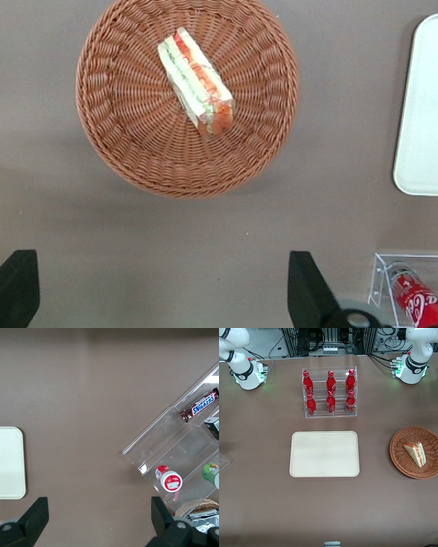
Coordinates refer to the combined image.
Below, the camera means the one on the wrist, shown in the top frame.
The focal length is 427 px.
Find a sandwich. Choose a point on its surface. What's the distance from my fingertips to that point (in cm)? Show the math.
Where the fingertips would meet: at (166, 257), depth ≈ 16.3 cm
Sandwich: at (196, 80), depth ≈ 50.8 cm
Forward = object depth − fingertip depth = 50.8 − 16.3 = 34.5 cm
Right of the fingertips ≈ 0.9 cm
Down from the fingertips ≈ -10.0 cm
Total distance = √(forward² + right² + down²) = √(34.5² + 0.9² + (-10.0)²) = 35.9 cm
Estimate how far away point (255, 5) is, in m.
0.540
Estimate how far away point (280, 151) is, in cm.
63.3
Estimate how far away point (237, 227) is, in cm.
65.8
